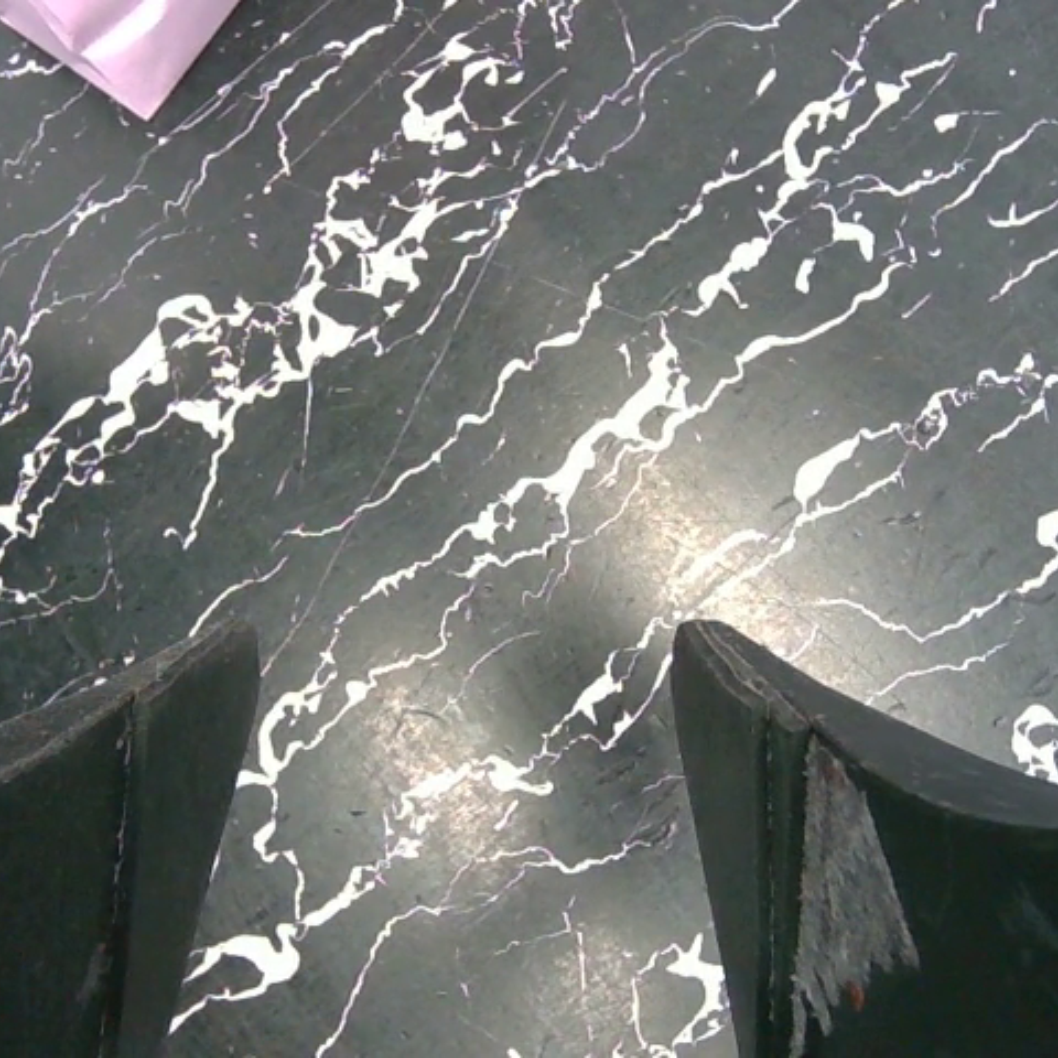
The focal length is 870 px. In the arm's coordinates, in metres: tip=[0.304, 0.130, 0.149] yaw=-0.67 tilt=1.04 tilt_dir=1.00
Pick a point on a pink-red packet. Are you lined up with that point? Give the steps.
Pink-red packet: pixel (131, 45)
Going straight down, the gripper lands at: (545, 649)
Gap right in the picture ≈ -0.136 m
Gap up in the picture ≈ 0.204 m
Picture right, in the arm's axes = (cos(yaw), sin(yaw)) = (cos(-0.67), sin(-0.67)) = (0.784, -0.621)
Picture up, in the arm's axes = (-sin(yaw), cos(yaw)) = (0.621, 0.784)
Move = gap right * picture right + gap up * picture up = -0.136 * (0.784, -0.621) + 0.204 * (0.621, 0.784) = (0.020, 0.244) m
Goal = tip + move = (0.304, 0.130) + (0.020, 0.244) = (0.324, 0.374) m
Distance to move = sqrt(0.020^2 + 0.244^2) = 0.245 m
Lined up (within 0.02 m)? 0.245 >= 0.02, so no
